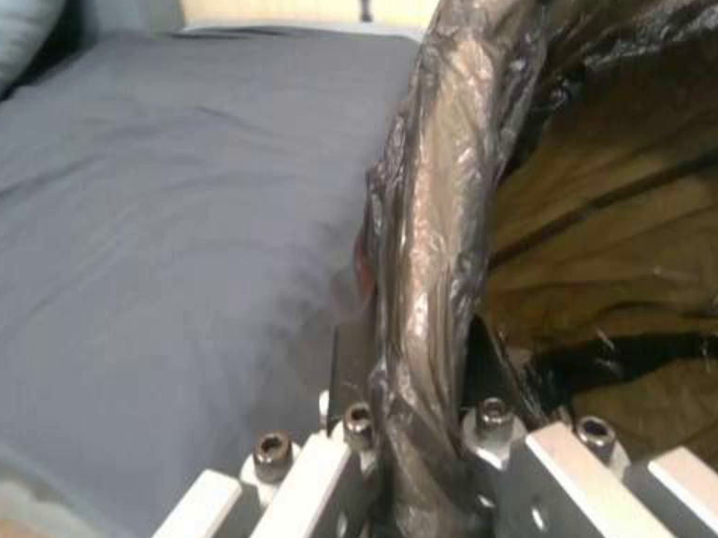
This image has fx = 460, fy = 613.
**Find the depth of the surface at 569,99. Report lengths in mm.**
162 mm

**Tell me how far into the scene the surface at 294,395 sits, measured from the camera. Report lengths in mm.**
396 mm

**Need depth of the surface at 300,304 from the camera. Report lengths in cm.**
42.3 cm

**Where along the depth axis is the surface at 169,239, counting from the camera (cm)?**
47.6 cm

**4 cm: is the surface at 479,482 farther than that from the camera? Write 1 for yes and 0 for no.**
1

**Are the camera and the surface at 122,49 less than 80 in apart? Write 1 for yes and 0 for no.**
1

